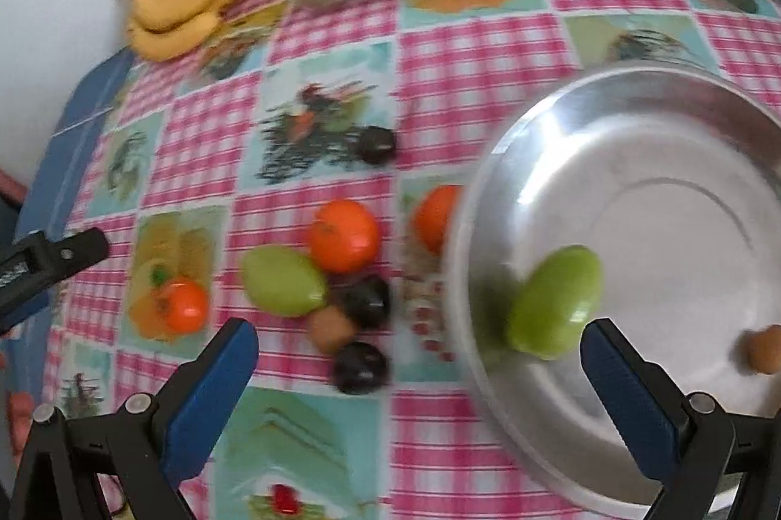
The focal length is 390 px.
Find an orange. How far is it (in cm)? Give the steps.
Pixel: (345, 236)
Edges: (336, 199), (350, 272)
Apparent size = sqrt((350 - 336)**2 + (272 - 199)**2) = 74 px
Real size ~ 3.9 cm
Distance from the camera = focal length * real size / apparent size = 390 * 3.9 / 74 = 20.6 cm
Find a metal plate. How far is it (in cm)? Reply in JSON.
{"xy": [671, 282], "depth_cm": 16.7}
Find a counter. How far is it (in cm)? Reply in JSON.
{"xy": [481, 64], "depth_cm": 25.2}
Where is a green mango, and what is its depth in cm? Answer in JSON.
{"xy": [557, 298], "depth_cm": 15.1}
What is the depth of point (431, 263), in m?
0.207
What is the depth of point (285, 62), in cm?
30.6
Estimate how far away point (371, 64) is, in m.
0.278
